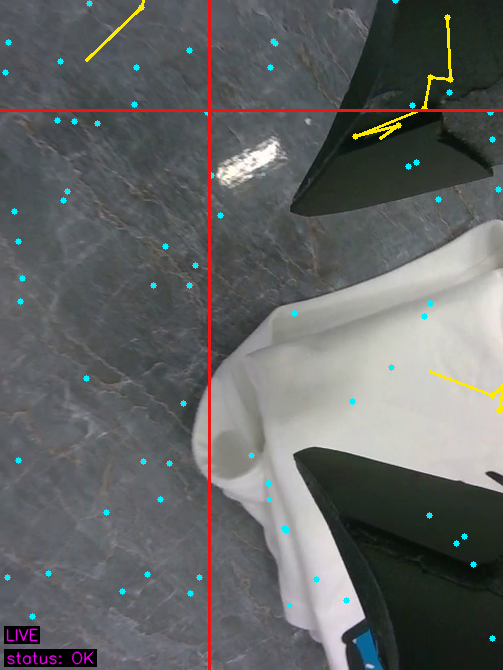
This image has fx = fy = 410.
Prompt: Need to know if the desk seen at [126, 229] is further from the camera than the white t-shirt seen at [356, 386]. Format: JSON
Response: {"value": true}

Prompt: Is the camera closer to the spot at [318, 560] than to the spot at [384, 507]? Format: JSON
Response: {"value": false}

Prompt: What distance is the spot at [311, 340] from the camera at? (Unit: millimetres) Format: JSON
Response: {"value_mm": 190}

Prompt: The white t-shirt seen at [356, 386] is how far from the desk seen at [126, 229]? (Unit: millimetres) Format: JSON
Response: {"value_mm": 134}

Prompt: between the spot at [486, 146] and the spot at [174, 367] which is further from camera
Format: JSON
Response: {"value": "spot at [174, 367]"}

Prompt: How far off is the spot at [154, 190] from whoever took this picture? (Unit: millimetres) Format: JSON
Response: {"value_mm": 203}

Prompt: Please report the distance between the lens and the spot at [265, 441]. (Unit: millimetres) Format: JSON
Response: {"value_mm": 182}

